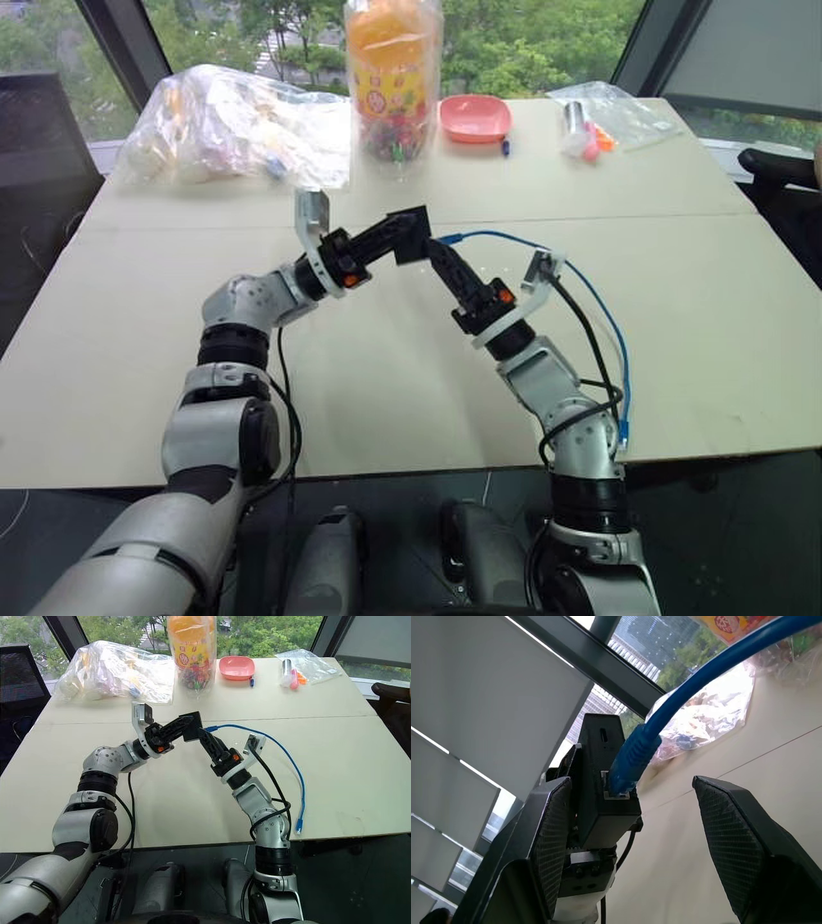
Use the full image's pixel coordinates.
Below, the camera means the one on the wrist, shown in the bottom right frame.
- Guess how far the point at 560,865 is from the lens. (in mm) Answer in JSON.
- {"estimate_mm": 83}
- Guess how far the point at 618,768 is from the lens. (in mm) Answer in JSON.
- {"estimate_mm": 95}
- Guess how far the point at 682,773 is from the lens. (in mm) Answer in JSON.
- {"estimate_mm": 504}
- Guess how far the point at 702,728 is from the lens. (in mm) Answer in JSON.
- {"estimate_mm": 489}
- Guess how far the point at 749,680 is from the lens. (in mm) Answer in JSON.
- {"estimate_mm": 463}
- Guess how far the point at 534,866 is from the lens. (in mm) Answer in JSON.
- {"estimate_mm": 60}
